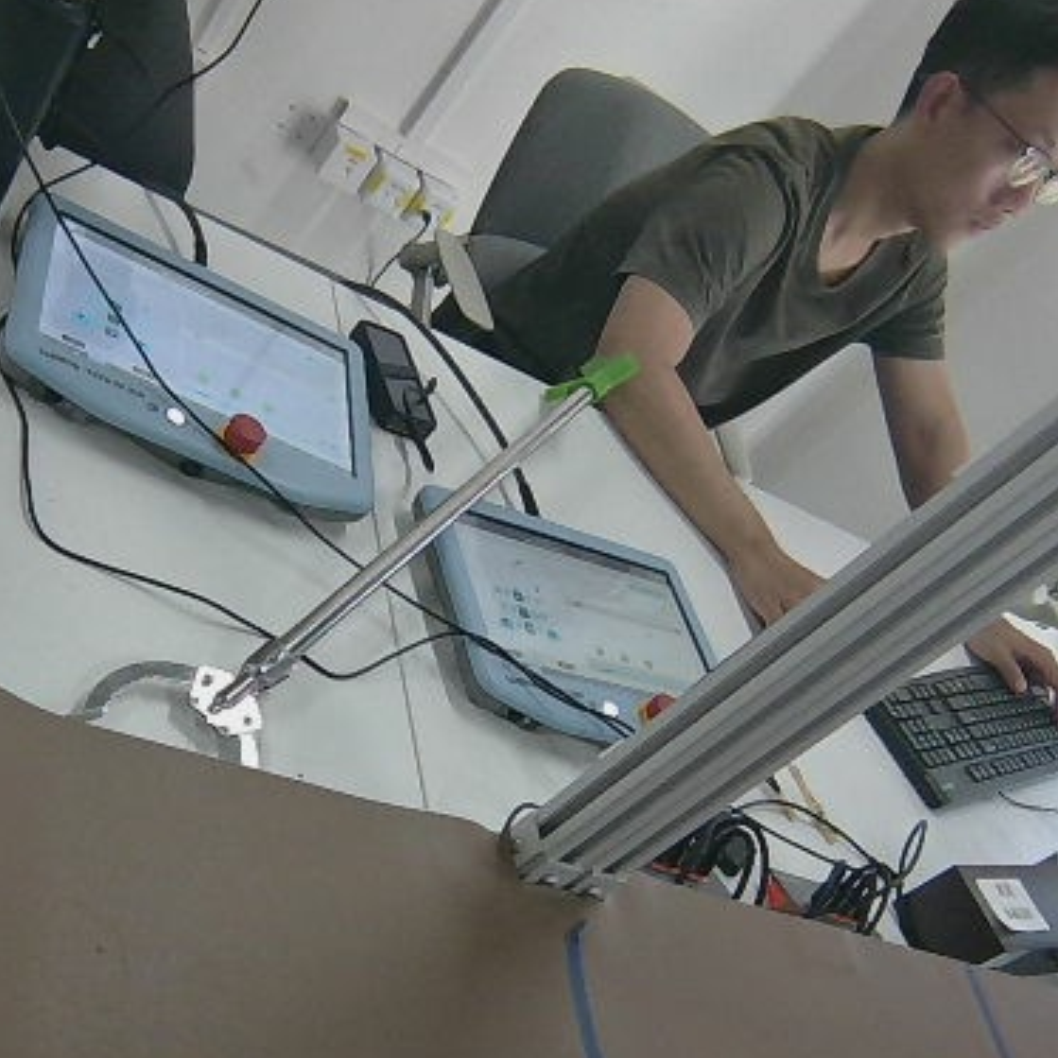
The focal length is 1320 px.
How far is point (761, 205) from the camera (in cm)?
145.3
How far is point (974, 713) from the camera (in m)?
1.459
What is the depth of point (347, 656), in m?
0.929
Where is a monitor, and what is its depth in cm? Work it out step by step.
Pixel: (231, 350)
Opposite edges: (15, 281), (369, 455)
Size in the image = sqrt((369 - 15)^2 + (455 - 281)^2) = 394 px
Real size ≈ 29.4 cm
Distance from the camera = focal length * real size / size in the image = 1320 * 29.4 / 394 = 98.5 cm
